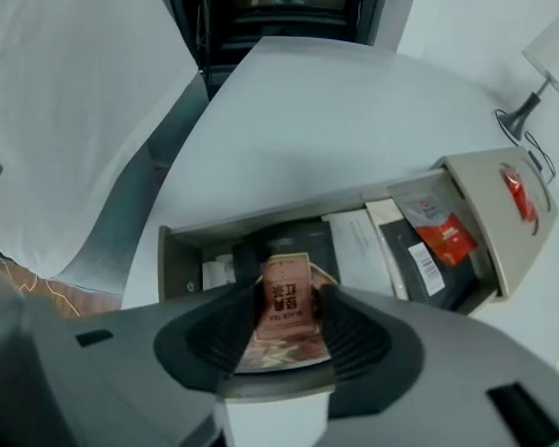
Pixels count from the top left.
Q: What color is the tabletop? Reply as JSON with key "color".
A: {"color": "white"}
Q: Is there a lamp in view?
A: Yes, part of a lamp is visible at the upper right.
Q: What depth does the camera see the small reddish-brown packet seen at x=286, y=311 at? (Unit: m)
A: Looks like 0.104m.
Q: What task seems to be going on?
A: The gripper seems to be picking up a packet from an open box or putting it in.
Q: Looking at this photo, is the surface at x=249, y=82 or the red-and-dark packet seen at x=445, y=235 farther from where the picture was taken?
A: The surface at x=249, y=82 is more distant.
